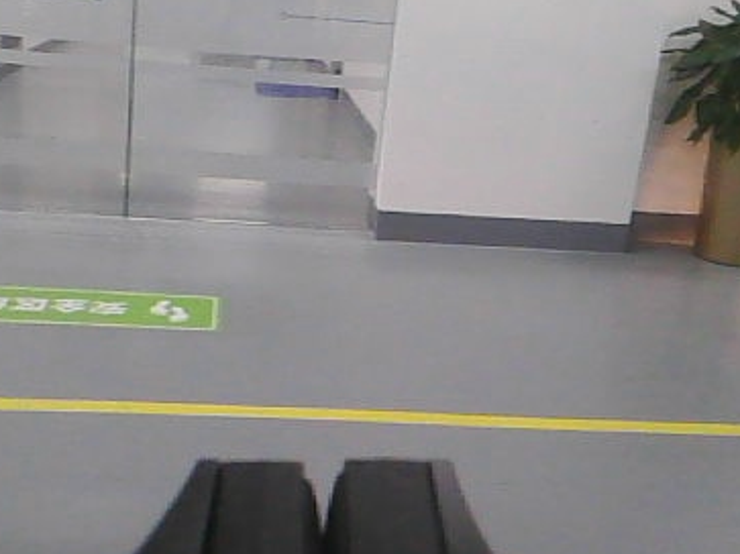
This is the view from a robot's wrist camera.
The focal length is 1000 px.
Seen from the camera, the surface at (35, 445) lies at a depth of 201 centimeters.
The surface at (327, 379) is more remote from the camera than the surface at (606, 485) by 35 centimeters.
The camera sees the surface at (392, 220) at a depth of 374 centimeters.
The distance from the camera to the surface at (622, 345) is 289 centimeters.
A string stretched from the surface at (704, 324) to the surface at (35, 445) would measure 204 centimeters.
A straight line from the surface at (606, 485) to the surface at (327, 379) would be 71 centimeters long.
The surface at (732, 426) is at a depth of 244 centimeters.
Going straight from the surface at (622, 345) to the surface at (732, 426) covers 50 centimeters.
